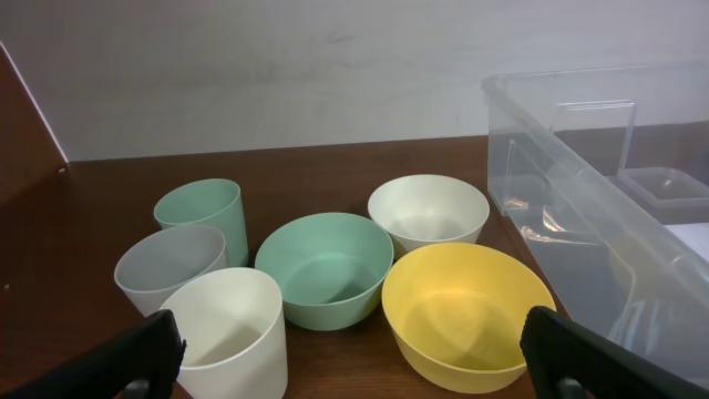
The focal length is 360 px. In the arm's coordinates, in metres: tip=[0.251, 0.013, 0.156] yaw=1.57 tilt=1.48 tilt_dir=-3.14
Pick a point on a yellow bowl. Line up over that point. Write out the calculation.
Yellow bowl: pixel (461, 293)
Going straight down, the gripper lands: below the image
Gap right in the image ≈ 0.082 m
Gap up in the image ≈ 0.163 m
Image right, in the arm's axes = (cos(yaw), sin(yaw)) = (cos(1.57), sin(1.57)) = (0.001, 1.000)
Image up, in the arm's axes = (-sin(yaw), cos(yaw)) = (-1.000, 0.001)
Move = gap right * image right + gap up * image up = 0.082 * (0.001, 1.000) + 0.163 * (-1.000, 0.001) = (-0.163, 0.082) m
Goal = tip + move = (0.251, 0.013) + (-0.163, 0.082) = (0.088, 0.095) m
Distance to move = sqrt((-0.163)^2 + 0.082^2) = 0.182 m
Lined up to begin with (within 0.02 m)? 0.182 >= 0.02, so no
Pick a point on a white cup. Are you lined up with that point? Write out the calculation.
White cup: pixel (178, 254)
Going straight down, the gripper lands: below the image
Gap right in the image ≈ -0.155 m
Gap up in the image ≈ 0.167 m
Image right, in the arm's axes = (cos(yaw), sin(yaw)) = (cos(1.57), sin(1.57)) = (0.001, 1.000)
Image up, in the arm's axes = (-sin(yaw), cos(yaw)) = (-1.000, 0.001)
Move = gap right * image right + gap up * image up = -0.155 * (0.001, 1.000) + 0.167 * (-1.000, 0.001) = (-0.167, -0.155) m
Goal = tip + move = (0.251, 0.013) + (-0.167, -0.155) = (0.084, -0.142) m
Distance to move = sqrt((-0.167)^2 + (-0.155)^2) = 0.228 m
Lined up (within 0.02 m)? 0.228 >= 0.02, so no
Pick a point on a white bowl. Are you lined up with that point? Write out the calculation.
White bowl: pixel (429, 208)
Going straight down, the gripper lands: below the image
Gap right in the image ≈ 0.075 m
Gap up in the image ≈ 0.287 m
Image right, in the arm's axes = (cos(yaw), sin(yaw)) = (cos(1.57), sin(1.57)) = (0.001, 1.000)
Image up, in the arm's axes = (-sin(yaw), cos(yaw)) = (-1.000, 0.001)
Move = gap right * image right + gap up * image up = 0.075 * (0.001, 1.000) + 0.287 * (-1.000, 0.001) = (-0.287, 0.075) m
Goal = tip + move = (0.251, 0.013) + (-0.287, 0.075) = (-0.036, 0.088) m
Distance to move = sqrt((-0.287)^2 + 0.075^2) = 0.297 m
Lined up (within 0.02 m)? 0.297 >= 0.02, so no
